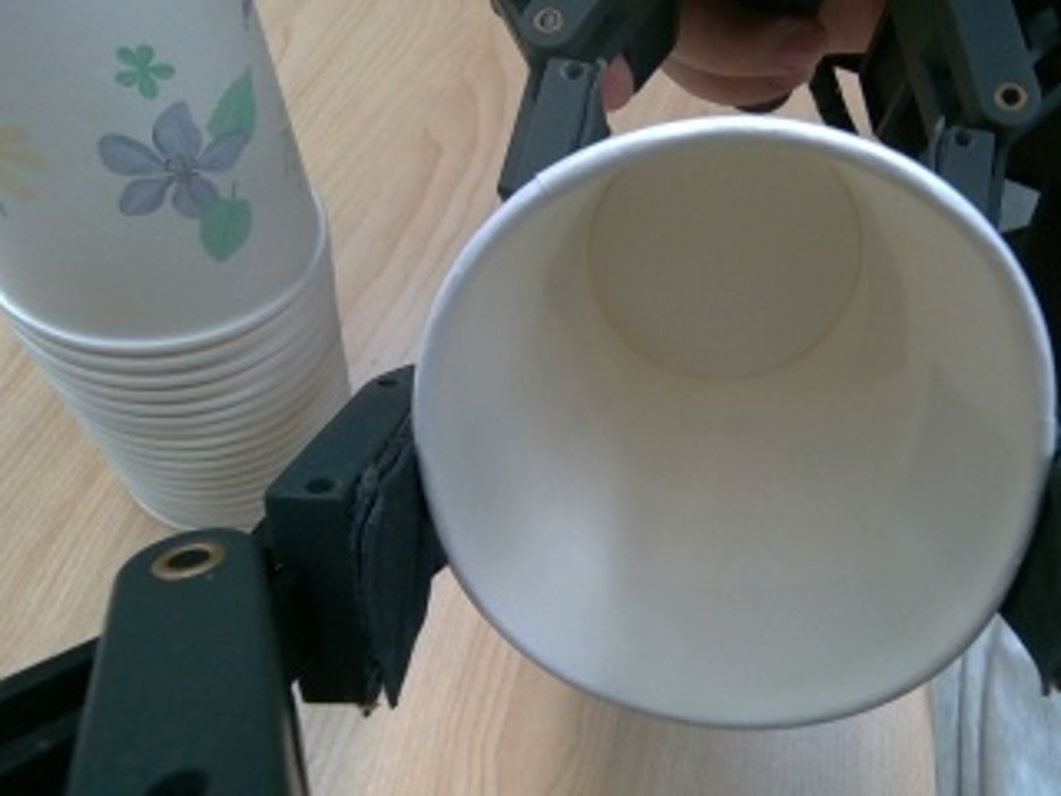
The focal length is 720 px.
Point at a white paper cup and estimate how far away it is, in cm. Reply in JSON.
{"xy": [734, 386], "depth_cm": 15.1}
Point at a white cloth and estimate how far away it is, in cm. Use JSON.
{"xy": [1022, 747], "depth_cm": 21.9}
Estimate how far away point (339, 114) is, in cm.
35.4
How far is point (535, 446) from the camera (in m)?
0.104
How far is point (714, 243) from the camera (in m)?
0.132
